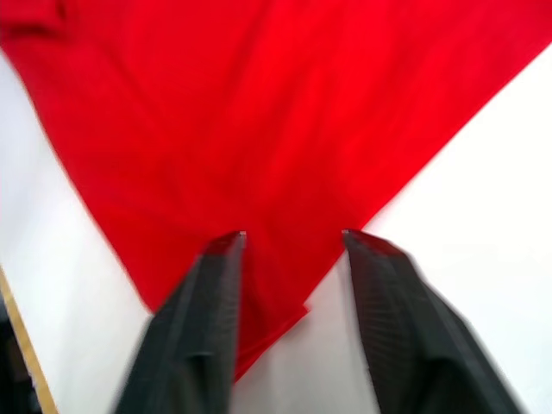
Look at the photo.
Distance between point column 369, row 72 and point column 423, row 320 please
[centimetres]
In the real scene, point column 369, row 72 and point column 423, row 320 are separated by 10.5 cm, point to point.
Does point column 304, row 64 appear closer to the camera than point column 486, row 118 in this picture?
No.
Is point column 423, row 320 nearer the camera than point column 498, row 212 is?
Yes.
